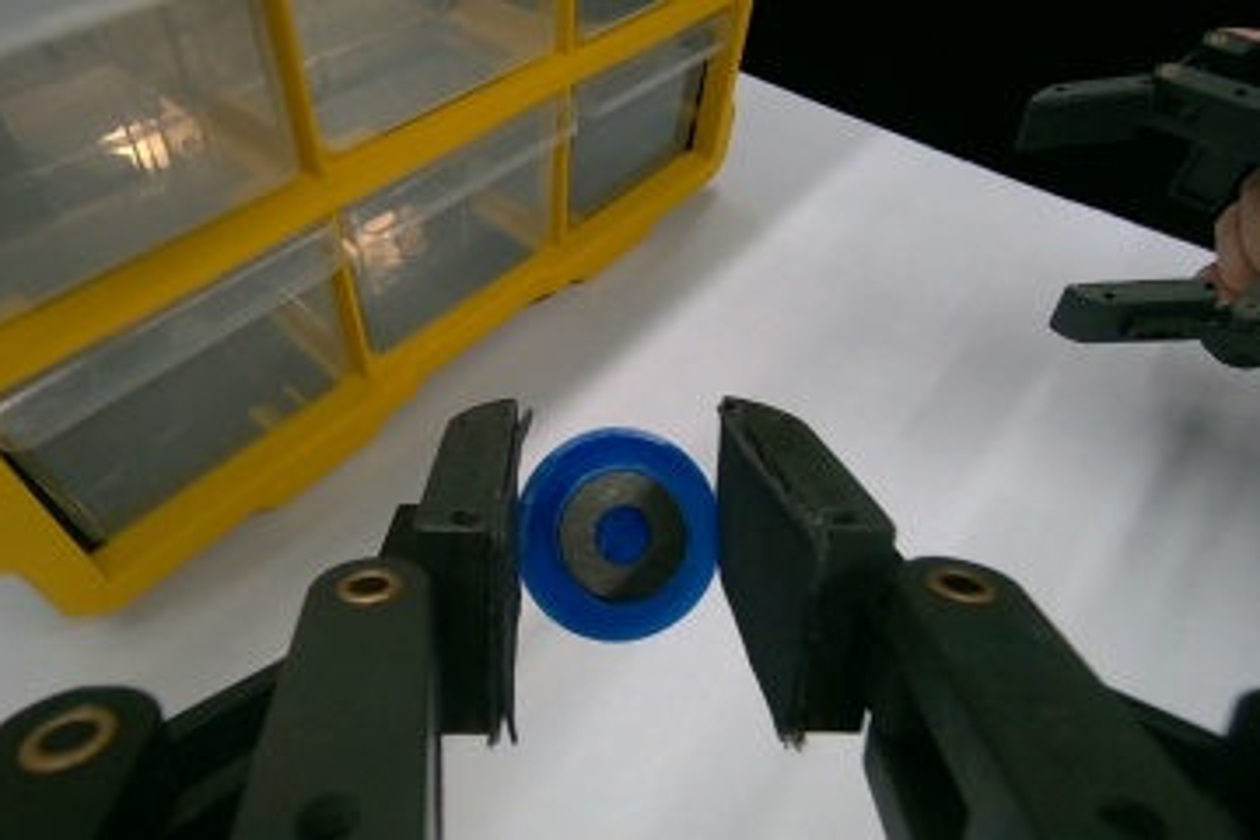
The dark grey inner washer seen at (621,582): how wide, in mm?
Just about 16 mm.

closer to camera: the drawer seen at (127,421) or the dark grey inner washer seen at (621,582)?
The dark grey inner washer is nearer the lens.

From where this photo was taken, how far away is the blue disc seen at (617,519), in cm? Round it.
The blue disc seen at (617,519) sits about 10 cm away.

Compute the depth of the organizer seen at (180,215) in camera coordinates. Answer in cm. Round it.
It's roughly 22 cm from the lens.

